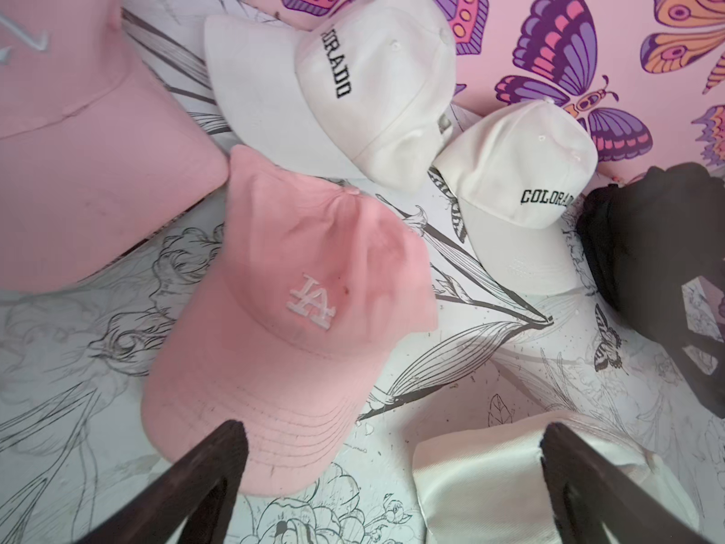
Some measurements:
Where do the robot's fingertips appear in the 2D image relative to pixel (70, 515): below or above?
above
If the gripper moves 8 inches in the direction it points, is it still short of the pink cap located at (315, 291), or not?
no
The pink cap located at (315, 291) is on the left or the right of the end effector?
left
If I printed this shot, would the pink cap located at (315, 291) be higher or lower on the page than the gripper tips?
higher
